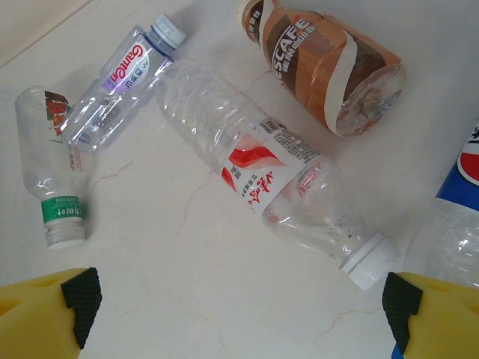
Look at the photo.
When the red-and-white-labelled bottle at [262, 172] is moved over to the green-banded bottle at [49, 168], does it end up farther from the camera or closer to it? farther
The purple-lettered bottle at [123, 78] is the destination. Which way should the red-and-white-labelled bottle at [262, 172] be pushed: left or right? left
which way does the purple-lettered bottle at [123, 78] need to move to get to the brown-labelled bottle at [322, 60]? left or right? right
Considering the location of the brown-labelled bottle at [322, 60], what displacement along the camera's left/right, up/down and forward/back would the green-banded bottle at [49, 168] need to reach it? right by 27.8 centimetres, up by 6.0 centimetres and back by 16.7 centimetres
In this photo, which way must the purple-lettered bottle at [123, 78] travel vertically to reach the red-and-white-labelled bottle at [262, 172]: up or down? down
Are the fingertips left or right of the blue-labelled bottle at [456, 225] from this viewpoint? left
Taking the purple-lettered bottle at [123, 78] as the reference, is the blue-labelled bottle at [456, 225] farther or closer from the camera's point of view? closer
